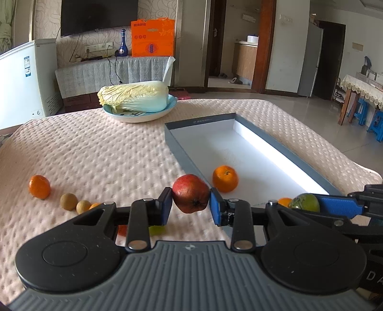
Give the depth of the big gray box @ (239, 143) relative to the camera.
36.8 centimeters
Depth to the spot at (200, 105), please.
54.3 centimeters
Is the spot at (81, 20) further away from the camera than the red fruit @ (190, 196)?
yes
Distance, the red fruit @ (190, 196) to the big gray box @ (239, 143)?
25.6 centimeters
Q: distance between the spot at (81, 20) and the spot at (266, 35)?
244.2 centimeters
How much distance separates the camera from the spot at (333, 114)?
238.2 centimeters
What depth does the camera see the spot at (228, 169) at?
24.5 centimeters
